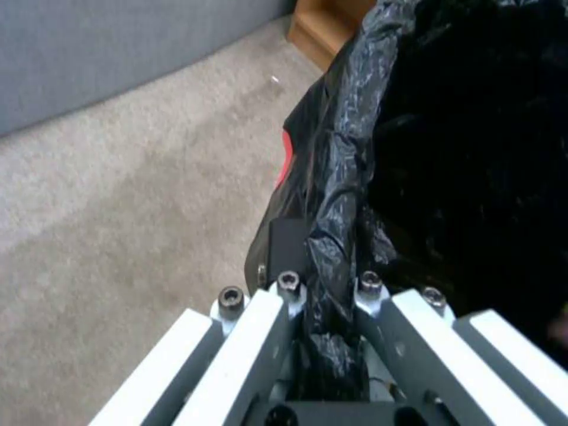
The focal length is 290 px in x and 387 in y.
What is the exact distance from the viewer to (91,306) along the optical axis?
363mm

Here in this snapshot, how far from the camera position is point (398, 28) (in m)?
0.13

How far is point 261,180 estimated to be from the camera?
59.6 cm

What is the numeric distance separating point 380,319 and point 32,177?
1.668 feet

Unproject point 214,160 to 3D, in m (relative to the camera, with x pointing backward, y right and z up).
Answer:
(-0.574, -0.136, 0.076)

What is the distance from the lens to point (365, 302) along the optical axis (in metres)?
0.10

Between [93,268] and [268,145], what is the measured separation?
1.279ft

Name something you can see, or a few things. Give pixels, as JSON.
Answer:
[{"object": "crinkled black bag", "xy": [450, 147]}]

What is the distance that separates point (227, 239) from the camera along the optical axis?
495 millimetres

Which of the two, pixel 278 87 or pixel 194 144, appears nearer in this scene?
pixel 194 144

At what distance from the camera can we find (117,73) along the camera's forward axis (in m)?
0.53

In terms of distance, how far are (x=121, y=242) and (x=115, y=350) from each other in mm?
120

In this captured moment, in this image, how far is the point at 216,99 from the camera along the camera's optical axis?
0.67 m

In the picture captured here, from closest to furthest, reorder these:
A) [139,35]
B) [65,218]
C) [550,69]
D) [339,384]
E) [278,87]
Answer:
[339,384] → [550,69] → [65,218] → [139,35] → [278,87]

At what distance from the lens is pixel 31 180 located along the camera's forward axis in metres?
0.41

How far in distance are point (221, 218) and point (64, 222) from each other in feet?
0.74

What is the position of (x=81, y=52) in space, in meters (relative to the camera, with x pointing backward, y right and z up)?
(-0.456, -0.320, 0.190)

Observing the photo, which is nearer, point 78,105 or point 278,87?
point 78,105
